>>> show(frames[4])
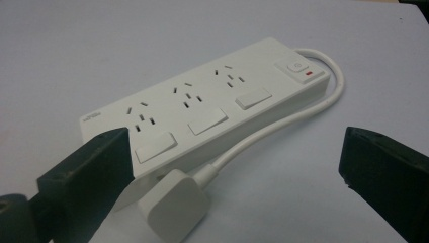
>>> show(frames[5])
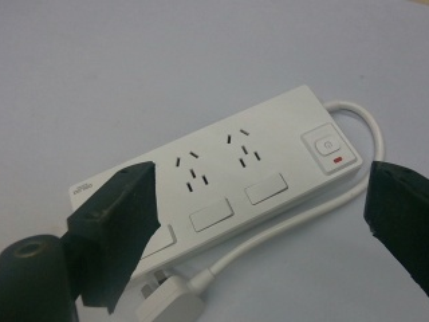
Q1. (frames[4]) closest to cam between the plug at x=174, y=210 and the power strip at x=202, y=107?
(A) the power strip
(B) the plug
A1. (B)

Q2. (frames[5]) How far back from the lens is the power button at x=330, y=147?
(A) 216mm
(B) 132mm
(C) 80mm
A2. (A)

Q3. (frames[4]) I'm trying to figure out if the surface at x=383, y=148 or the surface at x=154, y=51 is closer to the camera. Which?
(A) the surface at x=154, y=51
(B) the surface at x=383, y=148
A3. (B)

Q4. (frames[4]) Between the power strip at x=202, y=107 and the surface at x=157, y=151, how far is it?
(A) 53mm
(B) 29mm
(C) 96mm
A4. (A)

